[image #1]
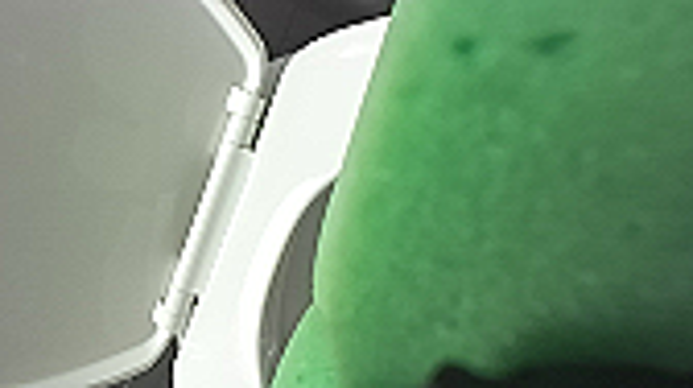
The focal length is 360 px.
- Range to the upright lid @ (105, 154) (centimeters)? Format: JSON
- {"value_cm": 25.4}
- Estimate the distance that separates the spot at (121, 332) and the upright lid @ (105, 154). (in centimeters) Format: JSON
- {"value_cm": 14.9}
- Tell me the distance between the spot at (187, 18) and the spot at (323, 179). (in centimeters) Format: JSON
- {"value_cm": 14.9}
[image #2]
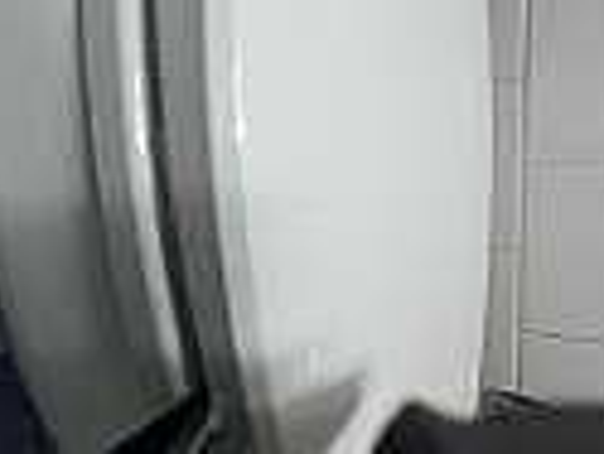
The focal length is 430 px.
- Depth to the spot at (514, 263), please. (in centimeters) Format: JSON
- {"value_cm": 47.3}
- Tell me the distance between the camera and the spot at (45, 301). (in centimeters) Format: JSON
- {"value_cm": 11.6}
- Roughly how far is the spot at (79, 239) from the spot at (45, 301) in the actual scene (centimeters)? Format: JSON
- {"value_cm": 2.3}
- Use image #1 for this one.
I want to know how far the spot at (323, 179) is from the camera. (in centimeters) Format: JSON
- {"value_cm": 24.8}
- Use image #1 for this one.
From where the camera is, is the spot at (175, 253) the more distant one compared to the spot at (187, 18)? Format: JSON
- {"value": true}
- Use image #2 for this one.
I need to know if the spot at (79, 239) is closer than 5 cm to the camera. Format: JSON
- {"value": false}
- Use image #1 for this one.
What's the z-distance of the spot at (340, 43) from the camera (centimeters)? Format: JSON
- {"value_cm": 24.8}
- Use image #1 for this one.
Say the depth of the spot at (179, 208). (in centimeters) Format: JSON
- {"value_cm": 29.2}
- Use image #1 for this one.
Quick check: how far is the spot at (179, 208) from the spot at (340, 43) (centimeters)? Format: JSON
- {"value_cm": 17.9}
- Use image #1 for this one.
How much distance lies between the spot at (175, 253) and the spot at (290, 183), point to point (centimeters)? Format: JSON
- {"value_cm": 12.3}
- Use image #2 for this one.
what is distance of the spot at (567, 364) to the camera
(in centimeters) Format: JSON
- {"value_cm": 46.2}
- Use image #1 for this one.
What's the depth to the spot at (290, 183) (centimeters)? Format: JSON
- {"value_cm": 26.4}
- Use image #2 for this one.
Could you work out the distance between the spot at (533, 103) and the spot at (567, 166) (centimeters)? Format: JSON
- {"value_cm": 6.9}
